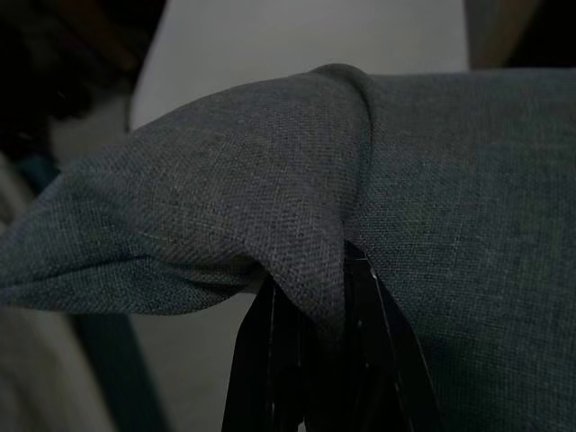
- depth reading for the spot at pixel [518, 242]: 0.098 meters.
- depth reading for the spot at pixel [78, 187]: 0.089 meters.
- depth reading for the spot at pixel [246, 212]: 0.075 meters.
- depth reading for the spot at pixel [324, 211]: 0.082 meters.
